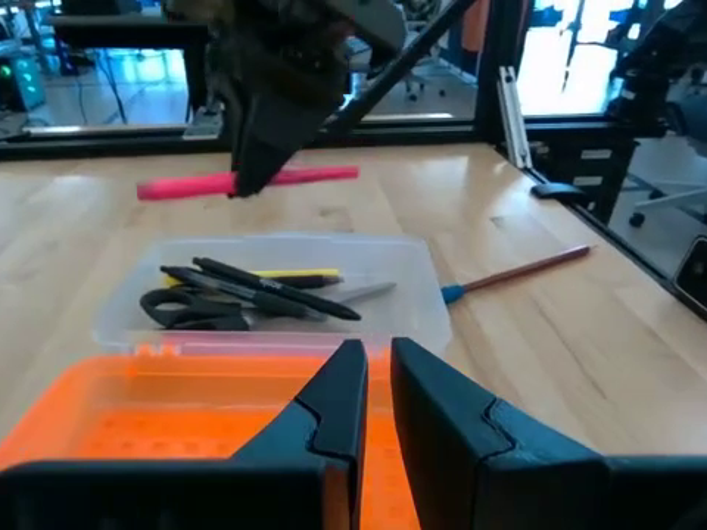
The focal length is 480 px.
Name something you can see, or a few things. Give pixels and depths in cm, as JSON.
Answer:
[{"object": "yellow pencil", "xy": [298, 276], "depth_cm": 38.3}]

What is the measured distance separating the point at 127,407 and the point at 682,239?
8.937 ft

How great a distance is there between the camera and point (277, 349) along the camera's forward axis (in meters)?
0.282

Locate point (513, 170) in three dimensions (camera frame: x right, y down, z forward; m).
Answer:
(0.207, -0.124, 0.632)

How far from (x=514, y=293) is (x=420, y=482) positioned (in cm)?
32.7

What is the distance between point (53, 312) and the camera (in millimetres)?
354

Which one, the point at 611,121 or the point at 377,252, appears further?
the point at 611,121

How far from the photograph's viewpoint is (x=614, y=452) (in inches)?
10.31

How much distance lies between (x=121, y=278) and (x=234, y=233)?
11.7 cm

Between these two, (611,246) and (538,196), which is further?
(538,196)

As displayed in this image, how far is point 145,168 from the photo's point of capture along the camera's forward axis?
62.8 cm

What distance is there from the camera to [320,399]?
0.075 m

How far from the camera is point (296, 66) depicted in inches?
9.59

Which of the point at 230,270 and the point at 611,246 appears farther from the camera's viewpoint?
the point at 611,246

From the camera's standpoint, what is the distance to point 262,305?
0.344 meters

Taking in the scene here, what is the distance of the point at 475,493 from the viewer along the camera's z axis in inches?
2.42

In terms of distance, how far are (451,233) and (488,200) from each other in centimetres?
9.7

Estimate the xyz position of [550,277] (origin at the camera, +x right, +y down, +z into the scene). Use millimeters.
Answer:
(165, 11, 409)
